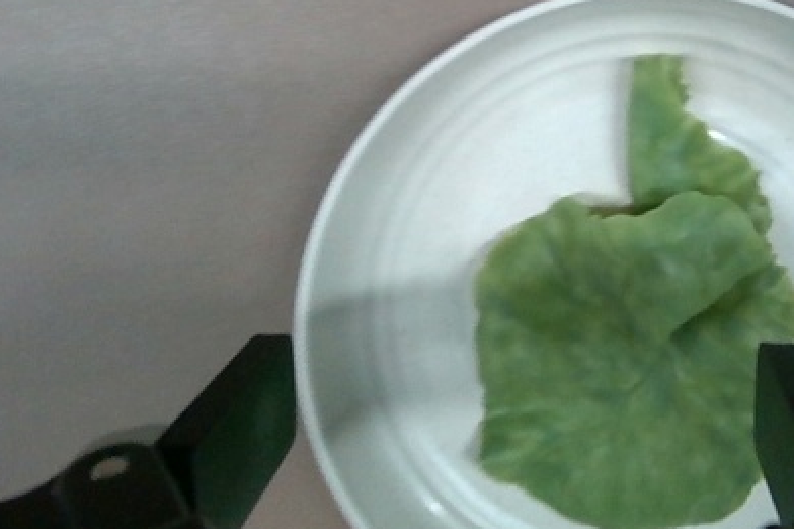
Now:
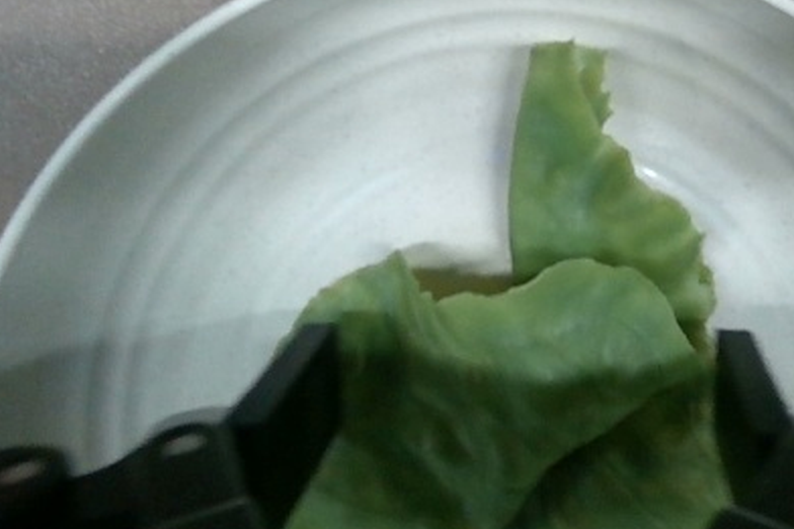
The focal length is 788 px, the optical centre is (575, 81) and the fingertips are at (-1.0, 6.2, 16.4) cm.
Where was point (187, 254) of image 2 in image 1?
[416, 217]
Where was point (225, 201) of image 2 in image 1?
[438, 180]
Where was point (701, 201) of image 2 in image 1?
[756, 151]
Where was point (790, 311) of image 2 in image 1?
out of view
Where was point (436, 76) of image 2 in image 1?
[570, 82]
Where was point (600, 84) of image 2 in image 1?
[681, 79]
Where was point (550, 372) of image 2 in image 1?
[673, 266]
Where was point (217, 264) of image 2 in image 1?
[436, 221]
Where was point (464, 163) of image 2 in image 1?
[594, 139]
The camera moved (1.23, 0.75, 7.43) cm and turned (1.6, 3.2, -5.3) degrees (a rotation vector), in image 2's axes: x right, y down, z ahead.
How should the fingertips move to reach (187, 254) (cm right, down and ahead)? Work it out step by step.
Match in image 1: (416, 217)
Lens distortion: small
Without the rotation = (416, 217) rotated by (-1.6, -3.2, 5.3) degrees = (356, 224)
Disparity in x = 356 - 187 = 169 px
Pixels from centre = 356 - 575 = -219 px
Depth = (focal length * move right - pixels from centre * move ahead) / disparity = (788 * 1.23 - (-219) * 7.43) / 169 = (969.24 - (-1627.17)) / 169 = 2596.41 / 169 = 15.4 cm
Right of the camera = (x - centre x) * depth / focal length = (187 - 575) * 15.4 / 788 = -7.6 cm
Down from the camera = (y - centre y) * depth / focal length = (254 - 81) * 15.4 / 788 = 3.4 cm
Offset = (right, down, depth) - fingertips = (-7.6, 3.4, 15.4) - (-1.0, 6.2, 16.4) = (-6.6, -2.8, -1.0) cm
Between the fingers? no
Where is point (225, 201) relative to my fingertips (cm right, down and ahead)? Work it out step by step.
Match in image 1: (438, 180)
Lens distortion: small
Without the rotation = (438, 180) rotated by (-1.6, -3.2, 5.3) degrees = (382, 188)
Disparity in x = 382 - 225 = 157 px
Pixels from centre = 382 - 575 = -193 px
Depth = (focal length * move right - pixels from centre * move ahead) / disparity = (788 * 1.23 - (-193) * 7.43) / 157 = (969.24 - (-1433.99)) / 157 = 2403.23 / 157 = 15.3 cm
Right of the camera = (x - centre x) * depth / focal length = (225 - 575) * 15.3 / 788 = -6.8 cm
Down from the camera = (y - centre y) * depth / focal length = (201 - 81) * 15.3 / 788 = 2.3 cm
Offset = (right, down, depth) - fingertips = (-6.8, 2.3, 15.3) - (-1.0, 6.2, 16.4) = (-5.8, -3.9, -1.1) cm
Between the fingers? no
